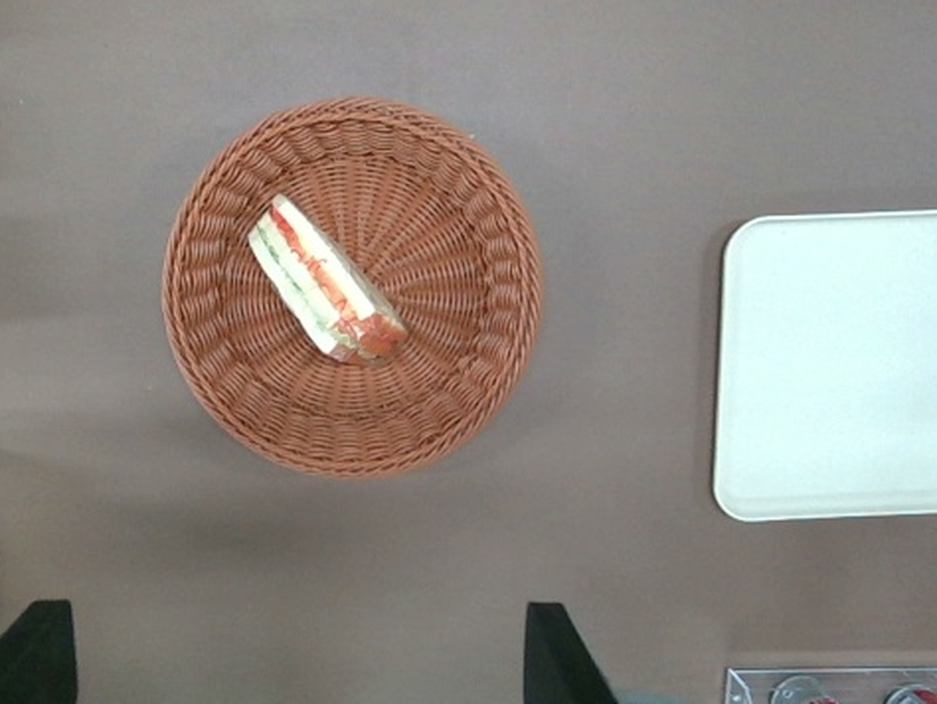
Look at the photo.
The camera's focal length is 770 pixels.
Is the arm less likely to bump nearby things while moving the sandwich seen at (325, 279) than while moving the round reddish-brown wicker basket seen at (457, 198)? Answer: yes
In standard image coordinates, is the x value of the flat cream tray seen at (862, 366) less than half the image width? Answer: no
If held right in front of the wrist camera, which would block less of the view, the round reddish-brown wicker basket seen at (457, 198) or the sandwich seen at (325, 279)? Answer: the sandwich
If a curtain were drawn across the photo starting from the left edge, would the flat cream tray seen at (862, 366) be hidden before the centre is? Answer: no
